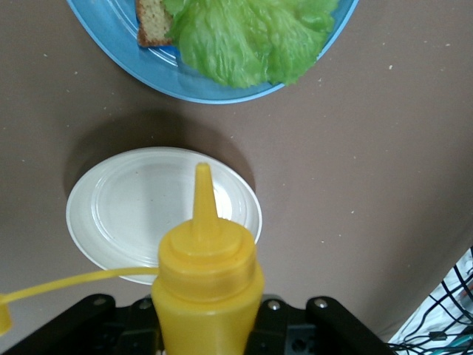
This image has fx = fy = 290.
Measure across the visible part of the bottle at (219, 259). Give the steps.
Real size ≈ 3.6 cm
Edges: (158, 259), (256, 259)
Size in the image = 256 - 158 = 98 px
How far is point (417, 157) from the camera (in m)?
0.315
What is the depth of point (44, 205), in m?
0.298
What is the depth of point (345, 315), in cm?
10.9
